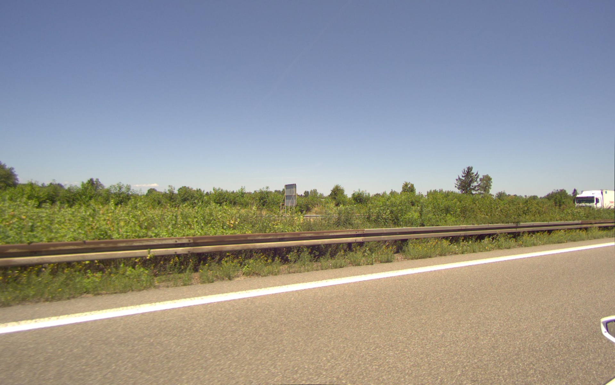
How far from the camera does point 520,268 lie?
6.84 m

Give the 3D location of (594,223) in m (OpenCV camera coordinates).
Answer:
(14.10, 1.38, 15.60)

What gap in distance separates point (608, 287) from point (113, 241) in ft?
27.4

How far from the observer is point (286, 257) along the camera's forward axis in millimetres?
7064

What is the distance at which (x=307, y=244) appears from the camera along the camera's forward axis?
720 centimetres

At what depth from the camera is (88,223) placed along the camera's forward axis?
5.79 m

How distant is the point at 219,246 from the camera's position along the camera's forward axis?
5.92m

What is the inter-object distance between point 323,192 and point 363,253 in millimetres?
34854

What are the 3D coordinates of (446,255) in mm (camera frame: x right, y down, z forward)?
(3528, 1498, 8162)

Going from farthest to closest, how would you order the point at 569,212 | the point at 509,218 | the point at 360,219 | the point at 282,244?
the point at 569,212 → the point at 509,218 → the point at 360,219 → the point at 282,244

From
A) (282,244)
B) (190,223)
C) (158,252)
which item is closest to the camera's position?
(158,252)

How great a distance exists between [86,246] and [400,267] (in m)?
5.66

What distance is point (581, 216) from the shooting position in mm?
13980

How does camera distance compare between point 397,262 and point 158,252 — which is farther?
point 397,262

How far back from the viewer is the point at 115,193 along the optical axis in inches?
1153

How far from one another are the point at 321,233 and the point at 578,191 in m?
58.1

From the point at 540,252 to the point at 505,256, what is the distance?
5.77 feet

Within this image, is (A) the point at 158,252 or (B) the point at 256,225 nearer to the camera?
(A) the point at 158,252

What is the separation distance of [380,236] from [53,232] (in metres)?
6.50

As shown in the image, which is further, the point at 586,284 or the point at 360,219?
the point at 360,219

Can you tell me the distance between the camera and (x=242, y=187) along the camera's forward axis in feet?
121

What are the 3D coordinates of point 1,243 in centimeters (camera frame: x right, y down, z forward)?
(-458, 69, 469)

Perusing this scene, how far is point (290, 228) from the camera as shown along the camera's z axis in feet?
22.5
